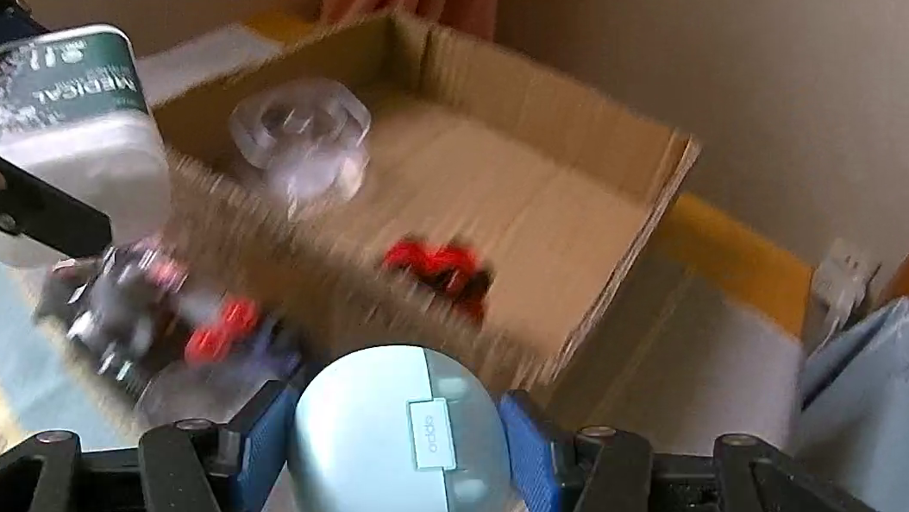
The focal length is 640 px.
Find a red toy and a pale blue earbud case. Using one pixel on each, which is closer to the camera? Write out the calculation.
Red toy: pixel (437, 271), depth ≈ 27.9 cm
Pale blue earbud case: pixel (390, 464), depth ≈ 12.0 cm
Compare the depths: 12.0 < 27.9
Closer: pale blue earbud case
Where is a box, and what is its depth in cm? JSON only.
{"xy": [628, 183], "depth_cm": 42.7}
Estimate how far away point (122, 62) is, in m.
0.205
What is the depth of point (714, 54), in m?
0.831
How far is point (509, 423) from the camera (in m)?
0.129
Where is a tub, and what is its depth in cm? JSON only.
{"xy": [72, 123], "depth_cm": 17.8}
